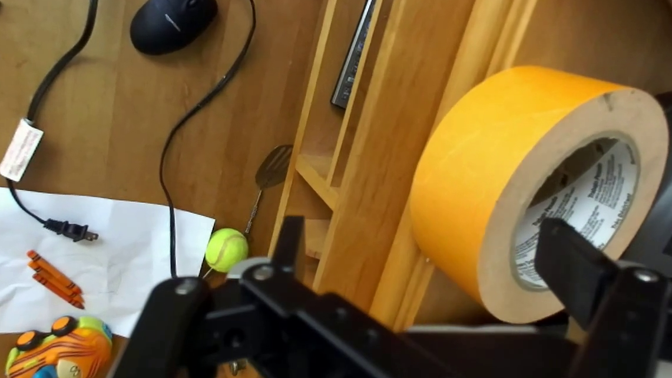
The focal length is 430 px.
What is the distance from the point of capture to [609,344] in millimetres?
82

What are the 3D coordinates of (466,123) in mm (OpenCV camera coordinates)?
(56, -28, 186)

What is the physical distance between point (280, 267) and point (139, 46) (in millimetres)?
470

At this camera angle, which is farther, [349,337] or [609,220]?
[609,220]

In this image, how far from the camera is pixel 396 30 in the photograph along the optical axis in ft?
0.749

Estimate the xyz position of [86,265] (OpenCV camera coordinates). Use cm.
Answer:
(-33.5, 10.3, 58.1)

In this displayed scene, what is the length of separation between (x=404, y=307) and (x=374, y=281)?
37 millimetres

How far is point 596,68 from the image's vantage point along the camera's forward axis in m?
0.230

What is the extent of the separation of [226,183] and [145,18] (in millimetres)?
240

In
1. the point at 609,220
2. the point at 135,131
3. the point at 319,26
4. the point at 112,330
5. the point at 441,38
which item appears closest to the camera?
the point at 609,220

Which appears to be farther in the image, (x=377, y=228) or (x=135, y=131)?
(x=135, y=131)

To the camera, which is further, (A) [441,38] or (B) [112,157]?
(B) [112,157]

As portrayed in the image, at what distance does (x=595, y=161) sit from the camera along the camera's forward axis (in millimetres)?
205

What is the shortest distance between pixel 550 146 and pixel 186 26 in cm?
44.6

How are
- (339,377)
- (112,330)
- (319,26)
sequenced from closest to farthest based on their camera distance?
(339,377) < (319,26) < (112,330)

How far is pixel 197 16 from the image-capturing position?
0.495 meters

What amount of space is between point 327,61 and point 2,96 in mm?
354

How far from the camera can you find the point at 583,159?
0.210 metres

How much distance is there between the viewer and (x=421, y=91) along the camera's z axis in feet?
0.797

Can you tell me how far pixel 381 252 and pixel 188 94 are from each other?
0.385 meters

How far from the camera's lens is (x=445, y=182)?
185mm

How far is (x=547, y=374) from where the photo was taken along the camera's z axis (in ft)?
0.274

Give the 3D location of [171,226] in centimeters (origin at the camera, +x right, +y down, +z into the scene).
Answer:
(-22.6, 5.2, 59.6)
